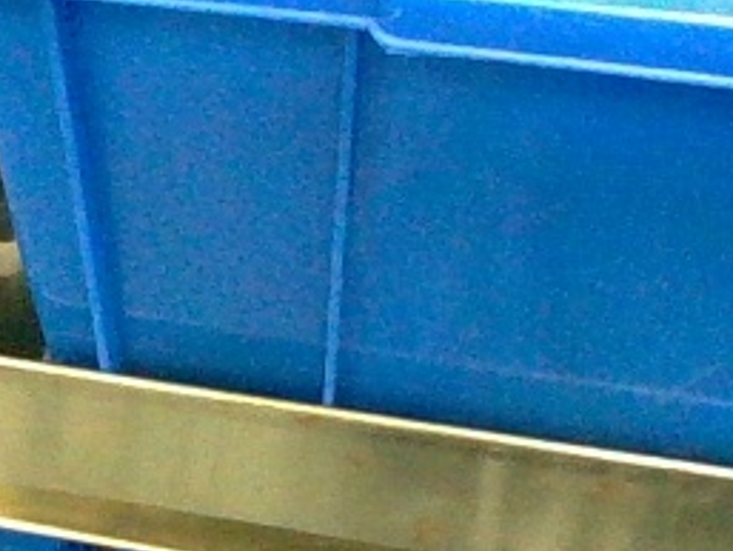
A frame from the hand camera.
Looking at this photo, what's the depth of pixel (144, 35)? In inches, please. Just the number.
9.6
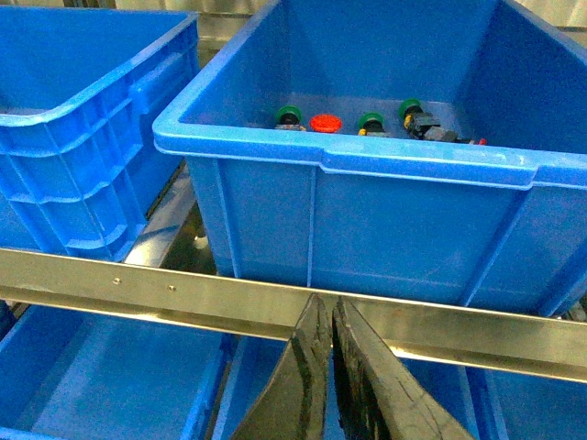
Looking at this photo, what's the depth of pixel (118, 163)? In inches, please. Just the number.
13.9
